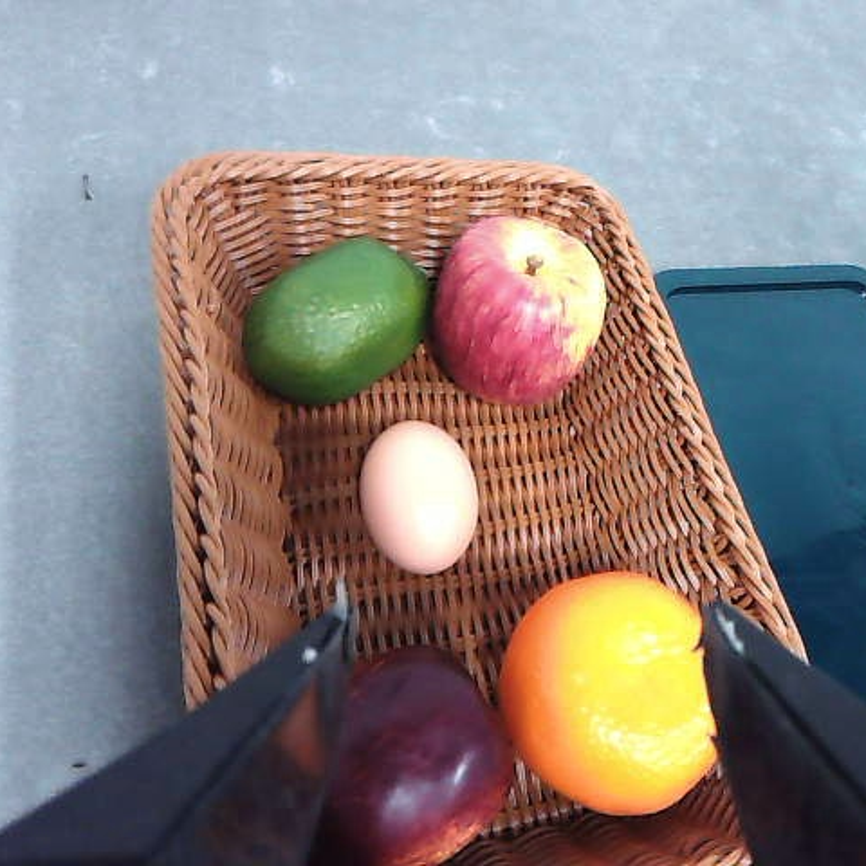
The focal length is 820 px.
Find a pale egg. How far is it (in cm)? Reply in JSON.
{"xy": [419, 497], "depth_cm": 29.6}
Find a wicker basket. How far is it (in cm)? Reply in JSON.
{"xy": [224, 542], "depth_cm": 25.4}
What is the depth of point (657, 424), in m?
0.34
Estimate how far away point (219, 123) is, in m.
0.42
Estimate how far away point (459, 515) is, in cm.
30.0
